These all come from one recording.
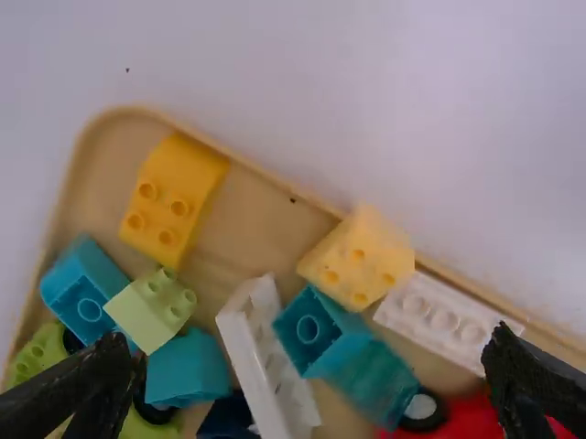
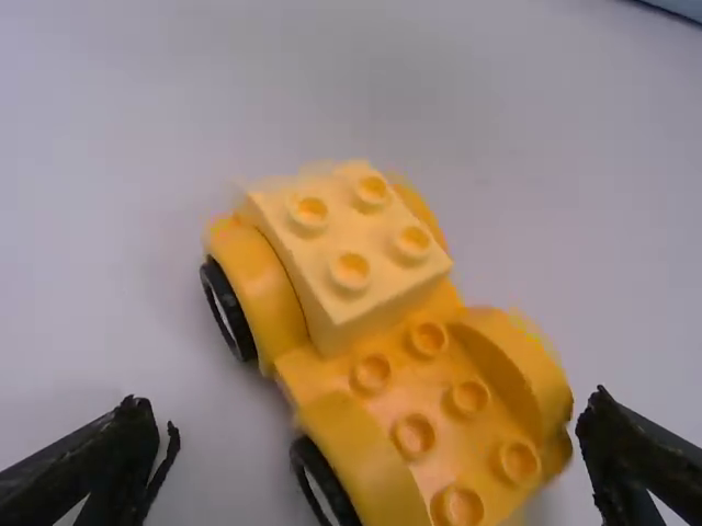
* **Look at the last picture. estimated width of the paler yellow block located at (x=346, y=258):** 3.2 cm
